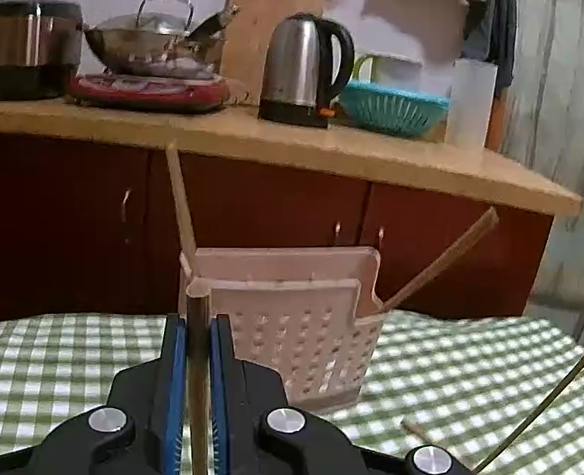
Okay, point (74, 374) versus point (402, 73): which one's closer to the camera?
point (74, 374)
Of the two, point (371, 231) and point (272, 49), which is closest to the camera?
point (371, 231)
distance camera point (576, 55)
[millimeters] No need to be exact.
1424 millimetres
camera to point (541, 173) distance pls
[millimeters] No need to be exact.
1567 millimetres
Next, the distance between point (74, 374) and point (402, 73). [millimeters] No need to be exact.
941 millimetres
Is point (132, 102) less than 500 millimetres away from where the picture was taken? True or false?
false
